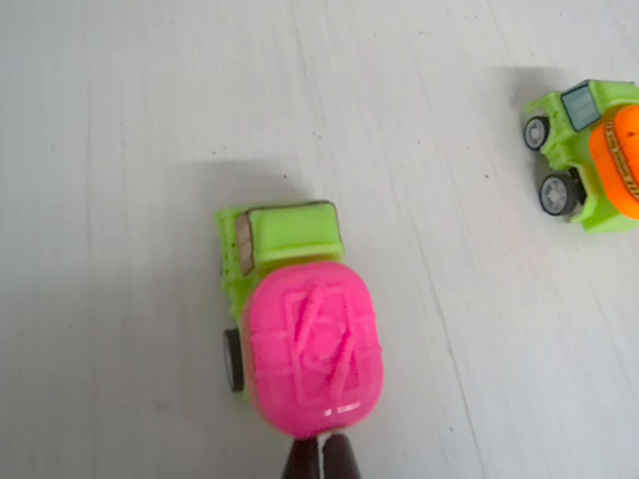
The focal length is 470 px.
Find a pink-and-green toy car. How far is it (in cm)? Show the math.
Location: (301, 347)
Opposite edges: (238, 325), (374, 314)
Size in pixels = √((374 − 238)² + (325 − 314)²) = 136 px
Physical size ≈ 2.6 cm
Depth = focal length × physical size ÷ size in pixels = 470 × 2.6 ÷ 136 = 9.0 cm
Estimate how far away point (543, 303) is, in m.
0.14
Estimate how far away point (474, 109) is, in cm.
16.4
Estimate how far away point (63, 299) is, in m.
0.11
